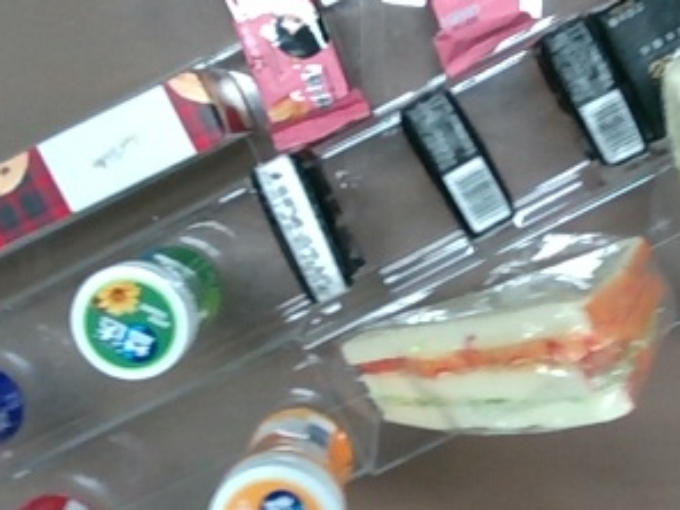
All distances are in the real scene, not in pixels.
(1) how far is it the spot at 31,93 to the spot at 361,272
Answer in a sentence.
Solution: A string stretched from the spot at 31,93 to the spot at 361,272 would measure 24.2 centimetres.
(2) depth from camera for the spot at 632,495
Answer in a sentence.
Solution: The distance from the camera to the spot at 632,495 comes out to 58.5 centimetres.
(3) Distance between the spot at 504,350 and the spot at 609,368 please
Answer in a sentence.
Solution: The distance from the spot at 504,350 to the spot at 609,368 is 4.4 centimetres.
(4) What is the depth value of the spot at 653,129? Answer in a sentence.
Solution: Measured from the camera, the spot at 653,129 is 43.7 centimetres away.
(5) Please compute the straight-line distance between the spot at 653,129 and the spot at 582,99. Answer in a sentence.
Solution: The real-world distance between the spot at 653,129 and the spot at 582,99 is approximately 5.0 centimetres.
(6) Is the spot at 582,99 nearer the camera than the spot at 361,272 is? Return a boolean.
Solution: true
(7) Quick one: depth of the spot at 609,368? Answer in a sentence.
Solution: Looking through the camera, the spot at 609,368 is about 32.2 centimetres away.
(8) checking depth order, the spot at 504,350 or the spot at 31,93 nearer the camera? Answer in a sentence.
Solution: Of the spot at 504,350 and the spot at 31,93, the shallower in depth is the spot at 504,350.
